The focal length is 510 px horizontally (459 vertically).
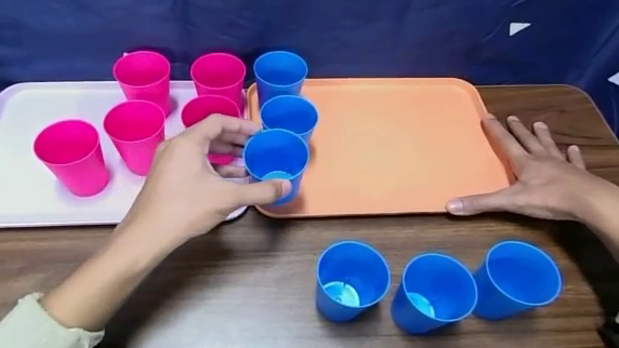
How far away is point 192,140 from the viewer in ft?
1.362

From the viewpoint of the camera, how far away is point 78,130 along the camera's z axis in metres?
0.487

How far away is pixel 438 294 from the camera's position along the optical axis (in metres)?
0.504

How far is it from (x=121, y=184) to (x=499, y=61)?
1.653ft

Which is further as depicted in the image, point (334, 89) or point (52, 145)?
point (334, 89)

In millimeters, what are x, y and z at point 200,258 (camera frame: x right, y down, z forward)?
(-112, 94, 520)

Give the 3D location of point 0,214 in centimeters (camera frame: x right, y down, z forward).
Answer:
(-32.2, 4.7, 51.5)

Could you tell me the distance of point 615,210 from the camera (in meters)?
0.488

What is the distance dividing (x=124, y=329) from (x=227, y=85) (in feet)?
0.951

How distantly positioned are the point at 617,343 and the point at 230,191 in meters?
0.384

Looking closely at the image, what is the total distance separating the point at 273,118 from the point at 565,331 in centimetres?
36.5

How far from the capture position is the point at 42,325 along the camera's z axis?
34.4 centimetres

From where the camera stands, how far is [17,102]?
59.6cm

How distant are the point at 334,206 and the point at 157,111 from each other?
0.222m

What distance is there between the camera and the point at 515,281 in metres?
0.468

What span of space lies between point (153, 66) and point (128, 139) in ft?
0.330

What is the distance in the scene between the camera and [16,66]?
1.895 ft

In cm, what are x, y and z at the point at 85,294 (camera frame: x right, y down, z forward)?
(-16.0, 9.4, 36.2)

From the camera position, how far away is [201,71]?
0.552 metres

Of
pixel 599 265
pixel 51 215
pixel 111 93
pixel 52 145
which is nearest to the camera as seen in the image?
pixel 52 145

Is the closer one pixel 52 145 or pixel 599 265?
pixel 52 145

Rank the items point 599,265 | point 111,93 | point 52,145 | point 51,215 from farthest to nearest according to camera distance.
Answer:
point 111,93 → point 599,265 → point 51,215 → point 52,145
